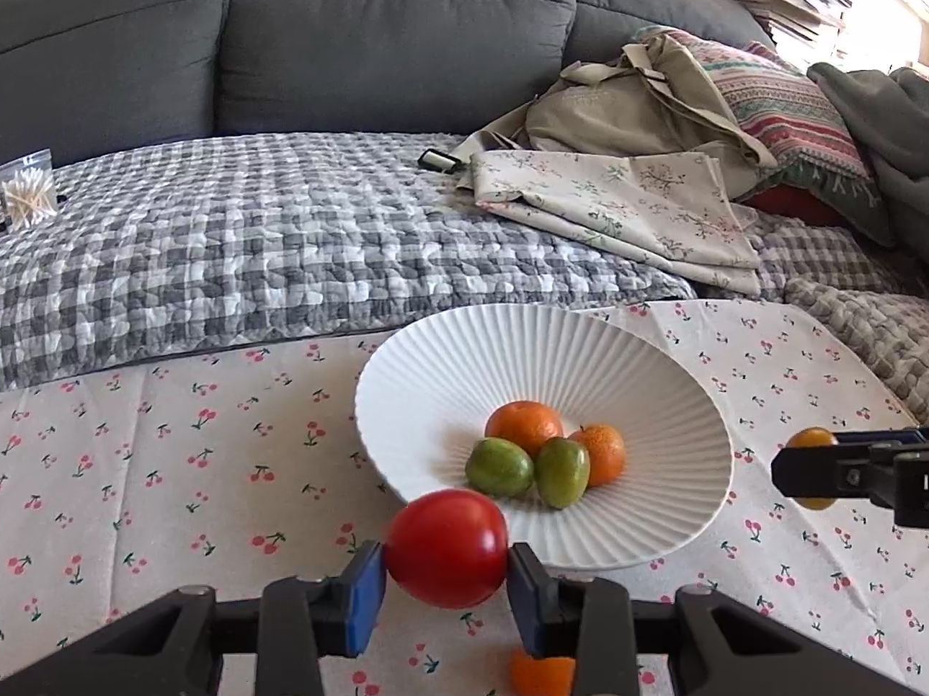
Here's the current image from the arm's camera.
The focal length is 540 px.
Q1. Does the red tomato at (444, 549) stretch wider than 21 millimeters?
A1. yes

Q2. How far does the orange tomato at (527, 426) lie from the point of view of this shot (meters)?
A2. It's about 0.279 meters away.

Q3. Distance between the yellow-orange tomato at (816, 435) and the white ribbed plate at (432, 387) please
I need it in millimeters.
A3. About 216 millimeters.

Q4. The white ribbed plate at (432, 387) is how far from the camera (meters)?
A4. The depth is 0.322 meters.

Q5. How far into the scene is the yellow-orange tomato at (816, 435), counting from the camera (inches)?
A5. 6.4 inches.

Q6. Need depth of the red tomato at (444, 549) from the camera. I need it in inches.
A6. About 5.5 inches.

